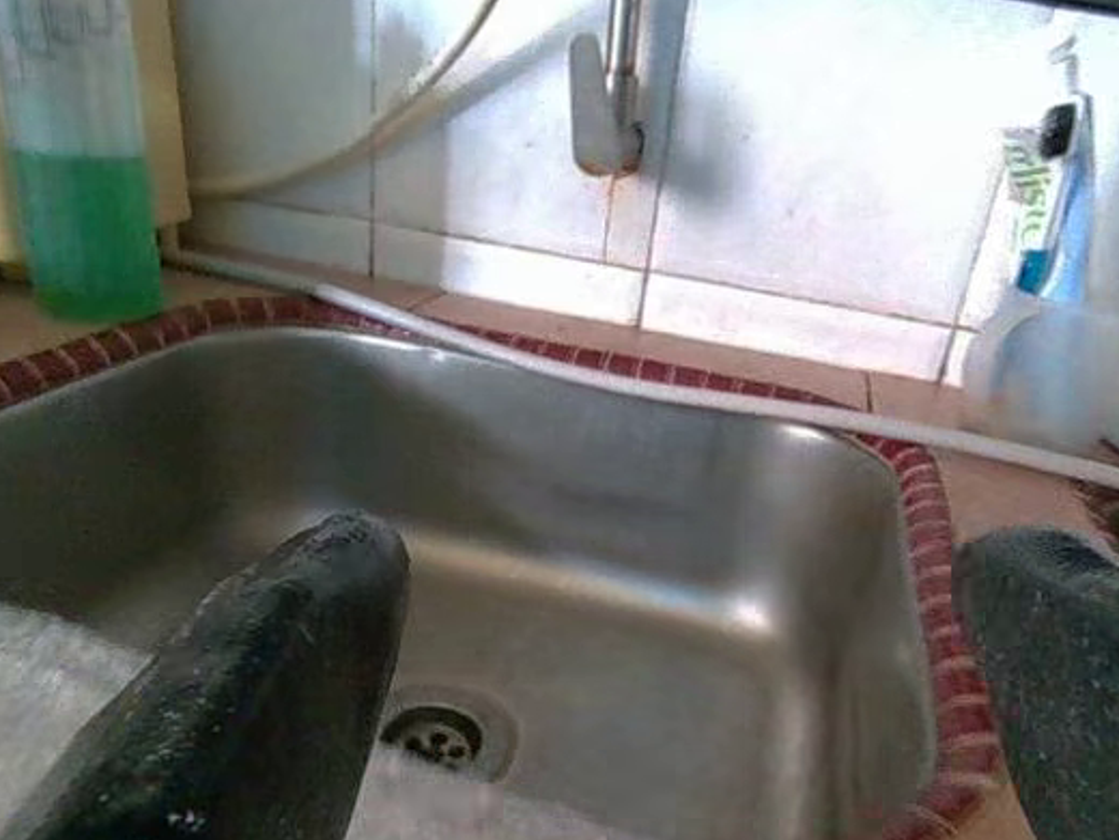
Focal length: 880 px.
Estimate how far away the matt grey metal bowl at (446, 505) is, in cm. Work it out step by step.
Physical size ≈ 19.8 cm
Endpoints: (405, 703), (477, 359)
Apparent size = √((477 − 405)² + (703 − 359)²) = 351 px
Distance = focal length × physical size / apparent size = 880 × 19.8 / 351 = 49.6 cm
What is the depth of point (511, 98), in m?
0.532
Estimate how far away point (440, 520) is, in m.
0.559
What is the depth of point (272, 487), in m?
0.544
